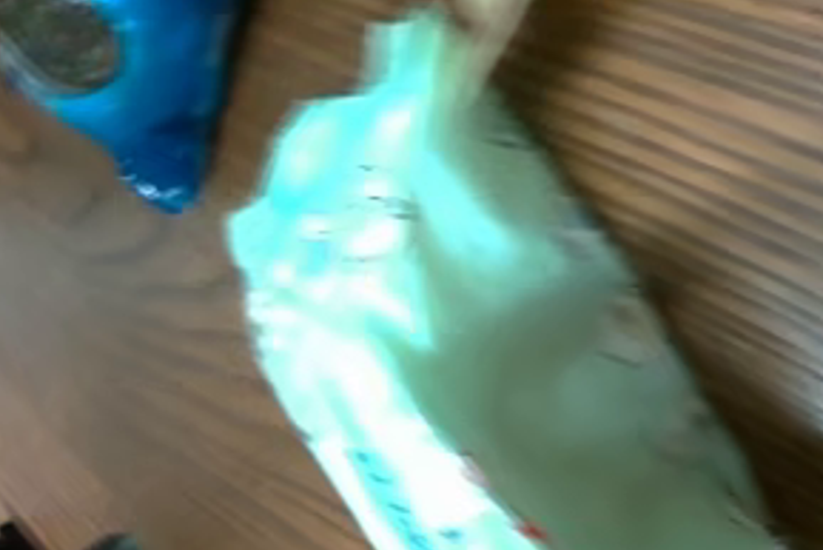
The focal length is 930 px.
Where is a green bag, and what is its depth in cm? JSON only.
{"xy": [516, 437], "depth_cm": 12.3}
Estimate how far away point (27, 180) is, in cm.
29.4
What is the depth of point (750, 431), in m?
0.142
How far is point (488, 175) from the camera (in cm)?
12.9
